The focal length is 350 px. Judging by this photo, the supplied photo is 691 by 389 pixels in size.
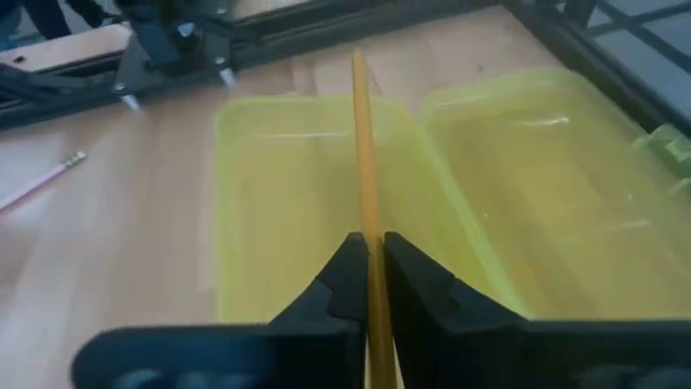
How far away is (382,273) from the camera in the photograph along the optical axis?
3.67 inches

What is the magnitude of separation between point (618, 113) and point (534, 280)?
158 millimetres

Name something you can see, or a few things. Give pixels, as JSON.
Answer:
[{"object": "orange pencil", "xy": [363, 141]}]

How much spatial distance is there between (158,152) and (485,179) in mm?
278

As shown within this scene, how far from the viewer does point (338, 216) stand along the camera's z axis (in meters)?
0.251

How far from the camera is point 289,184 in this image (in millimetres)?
274

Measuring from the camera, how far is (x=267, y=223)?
257 mm

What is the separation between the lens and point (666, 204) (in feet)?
0.720

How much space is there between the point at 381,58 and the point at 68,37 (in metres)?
0.397

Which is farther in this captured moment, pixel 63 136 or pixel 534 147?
pixel 63 136

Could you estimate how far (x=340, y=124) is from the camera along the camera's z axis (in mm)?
295

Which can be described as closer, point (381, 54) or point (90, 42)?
point (381, 54)

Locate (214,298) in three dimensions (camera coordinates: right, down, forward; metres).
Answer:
(-0.085, 0.069, 0.230)

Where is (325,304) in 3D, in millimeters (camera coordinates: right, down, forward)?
(-3, 20, 64)

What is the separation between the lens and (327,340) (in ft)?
0.115

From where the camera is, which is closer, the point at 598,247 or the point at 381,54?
the point at 598,247

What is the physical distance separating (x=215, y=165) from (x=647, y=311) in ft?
1.003

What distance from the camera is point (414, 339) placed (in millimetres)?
73
